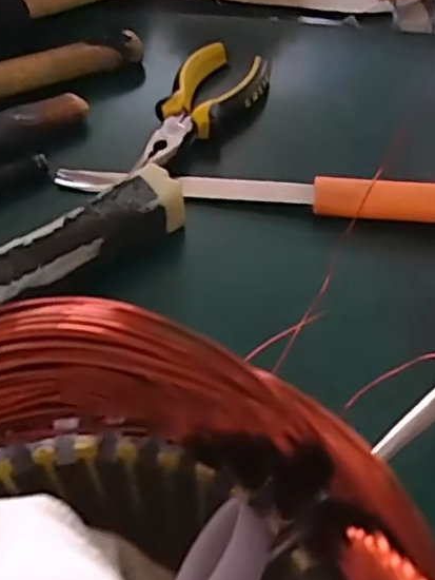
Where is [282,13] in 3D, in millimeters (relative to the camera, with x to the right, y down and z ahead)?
(55, -230, 521)

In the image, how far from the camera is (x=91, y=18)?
0.502 metres

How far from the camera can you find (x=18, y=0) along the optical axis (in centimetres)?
48.7

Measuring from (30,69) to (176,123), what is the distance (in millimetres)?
109

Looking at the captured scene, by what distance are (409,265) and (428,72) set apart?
20.1cm

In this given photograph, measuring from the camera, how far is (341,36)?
0.493 meters

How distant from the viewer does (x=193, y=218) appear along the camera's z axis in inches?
14.79

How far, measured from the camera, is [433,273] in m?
0.351

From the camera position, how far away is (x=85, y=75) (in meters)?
0.453

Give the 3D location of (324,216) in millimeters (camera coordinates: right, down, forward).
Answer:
(65, -45, 377)

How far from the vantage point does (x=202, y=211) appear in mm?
379

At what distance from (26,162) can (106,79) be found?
0.108 metres

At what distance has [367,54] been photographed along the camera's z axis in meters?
0.487

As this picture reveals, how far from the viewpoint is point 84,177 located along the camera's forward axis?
393 mm

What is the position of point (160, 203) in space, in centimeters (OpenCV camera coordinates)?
(-2.9, -4.8, 34.8)
